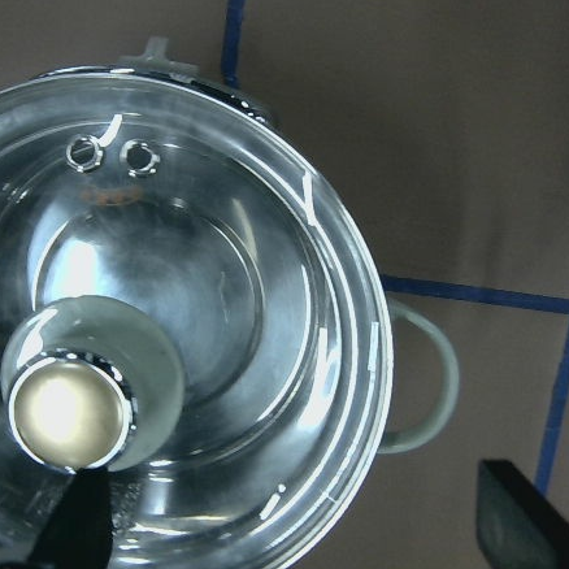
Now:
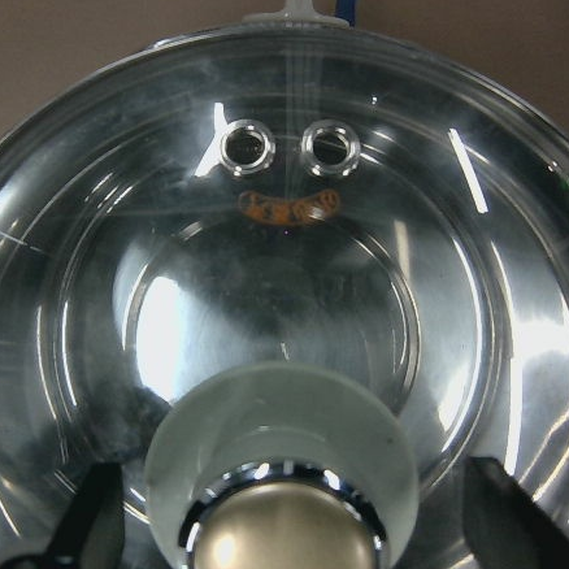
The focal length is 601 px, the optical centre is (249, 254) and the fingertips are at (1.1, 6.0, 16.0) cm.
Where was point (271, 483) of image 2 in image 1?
[75, 363]
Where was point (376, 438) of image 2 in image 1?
[154, 350]
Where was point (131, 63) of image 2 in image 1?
[18, 89]
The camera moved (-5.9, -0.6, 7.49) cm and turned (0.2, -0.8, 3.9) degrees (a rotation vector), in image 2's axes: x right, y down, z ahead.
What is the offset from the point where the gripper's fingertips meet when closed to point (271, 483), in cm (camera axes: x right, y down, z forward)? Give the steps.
Match in image 1: (75, 363)
Lens distortion: small
With the camera's turn undone = (75, 363) rotated by (-0.2, 0.8, -3.9) degrees = (92, 376)
Shift in x = 92 − 271 = -179 px
Pixels from centre = 92 − 249 = -157 px
Depth = (focal length × move right − pixels from centre × move ahead) / shift = (601 × (-5.9) − (-157) × 7.49) / (-179) = (-3545.9 − (-1175.93)) / (-179) = -2369.97 / (-179) = 13.2 cm
Right of the camera = (x − centre x) × depth / focal length = (271 − 249) × 13.2 / 601 = 0.5 cm
Down from the camera = (y − centre y) × depth / focal length = (483 − 254) × 13.2 / 601 = 5.0 cm
From the fingertips = (right, down, depth) − fingertips = (0.5, 5.0, 13.2) − (1.1, 6.0, 16.0) = (-0.6, -1.0, -2.8) cm
Would closing now pinch that exact spot? maybe
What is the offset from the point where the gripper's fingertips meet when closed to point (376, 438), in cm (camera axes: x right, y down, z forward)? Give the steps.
Match in image 1: (154, 350)
Lens distortion: small
With the camera's turn undone = (154, 350) rotated by (-0.2, 0.8, -3.9) degrees = (169, 358)
Shift in x = 169 − 376 = -207 px
Pixels from centre = 169 − 249 = -80 px
Depth = (focal length × move right − pixels from centre × move ahead) / shift = (601 × (-5.9) − (-80) × 7.49) / (-207) = (-3545.9 − (-599.2)) / (-207) = -2946.7 / (-207) = 14.2 cm
Right of the camera = (x − centre x) × depth / focal length = (376 − 249) × 14.2 / 601 = 3.0 cm
Down from the camera = (y − centre y) × depth / focal length = (438 − 254) × 14.2 / 601 = 4.3 cm
From the fingertips = (right, down, depth) − fingertips = (3.0, 4.3, 14.2) − (1.1, 6.0, 16.0) = (1.9, -1.7, -1.8) cm
Would closing now pinch that exact spot? maybe
